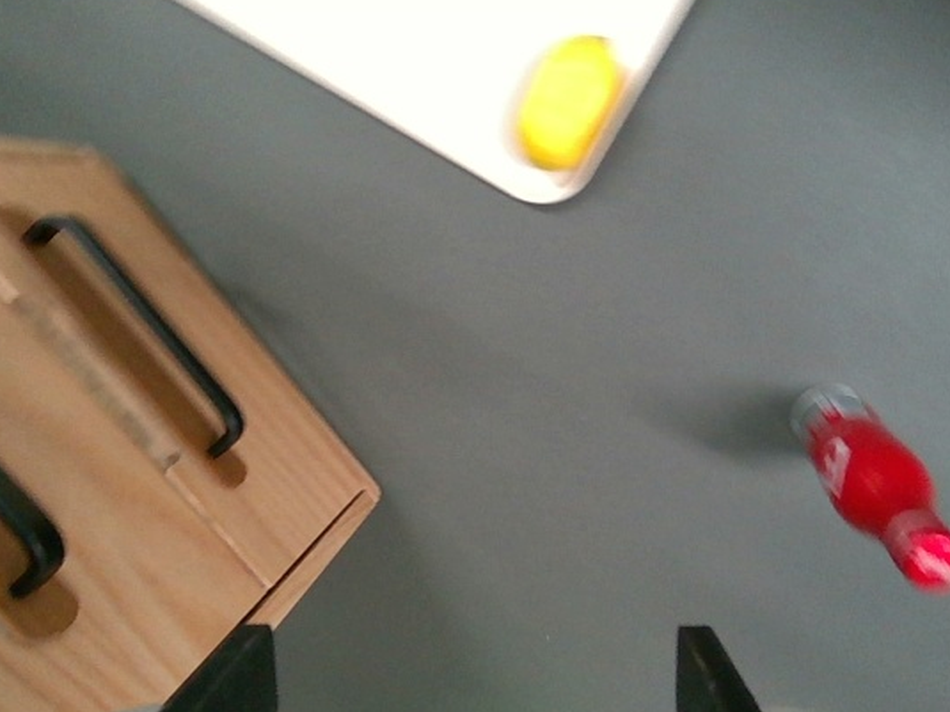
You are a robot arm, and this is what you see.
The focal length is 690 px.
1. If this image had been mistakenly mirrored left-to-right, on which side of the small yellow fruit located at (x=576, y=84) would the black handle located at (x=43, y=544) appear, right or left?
Right
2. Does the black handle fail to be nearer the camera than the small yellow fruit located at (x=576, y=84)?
No
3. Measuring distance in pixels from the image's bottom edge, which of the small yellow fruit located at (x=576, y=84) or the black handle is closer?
The black handle
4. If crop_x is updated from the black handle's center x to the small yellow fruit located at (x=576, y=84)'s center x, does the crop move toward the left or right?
Right
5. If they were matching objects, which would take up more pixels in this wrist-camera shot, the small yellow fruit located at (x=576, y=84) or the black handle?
The black handle
